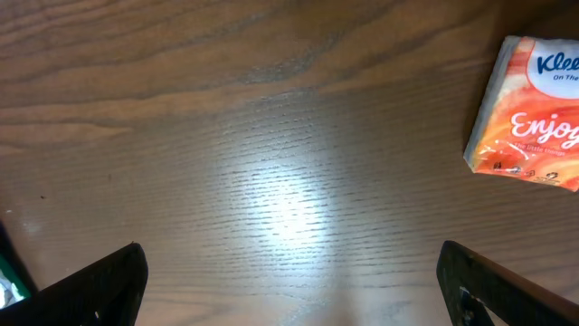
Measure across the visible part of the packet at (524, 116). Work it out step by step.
True span ≈ 7.0 cm
Endpoints: (520, 178), (531, 38)
Apparent span = √((531 − 520)² + (178 − 38)²) = 140 px
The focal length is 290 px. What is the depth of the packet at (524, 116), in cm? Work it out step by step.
Depth = focal length × true span / apparent span = 290 × 7.0 / 140 = 14.5 cm
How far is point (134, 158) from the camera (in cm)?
22.8
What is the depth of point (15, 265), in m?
0.30
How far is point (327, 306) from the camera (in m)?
0.26
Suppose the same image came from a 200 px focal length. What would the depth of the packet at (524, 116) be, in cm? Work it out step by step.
Depth = focal length × true span / apparent span = 200 × 7.0 / 140 = 10.0 cm
